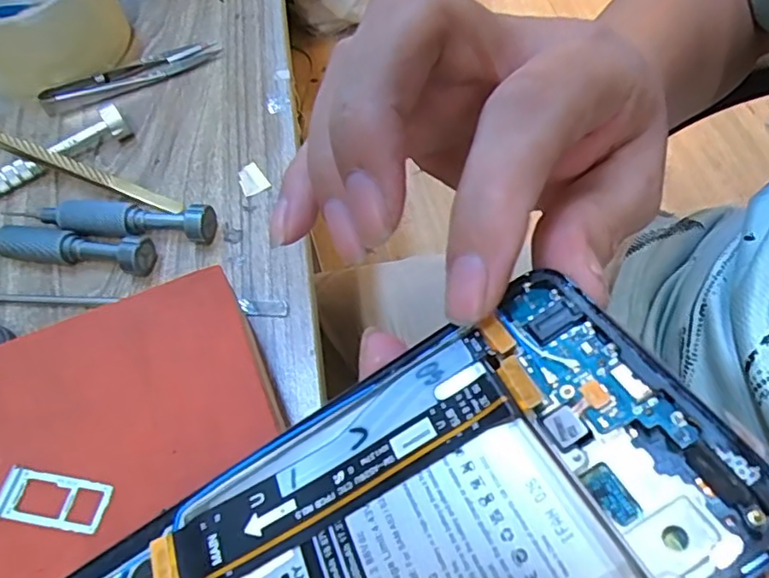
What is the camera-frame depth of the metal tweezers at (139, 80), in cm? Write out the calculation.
Edge pixels: (41, 105), (222, 49)
Real span parallel to the image plane ≈ 11.2 cm
Span in pixels = √((222 − 41)² + (105 − 49)²) = 189 px
Focal length ≈ 600 px
Distance = focal length × real span / span in pixels = 600 × 11.2 / 189 = 35.6 cm
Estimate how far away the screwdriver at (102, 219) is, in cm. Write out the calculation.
Edge pixels: (13, 213), (217, 230)
Real span parallel to the image plane ≈ 9.8 cm
Span in pixels = √((217 − 13)² + (230 − 213)²) = 205 px
Distance = focal length × real span / span in pixels = 600 × 9.8 / 205 = 28.7 cm
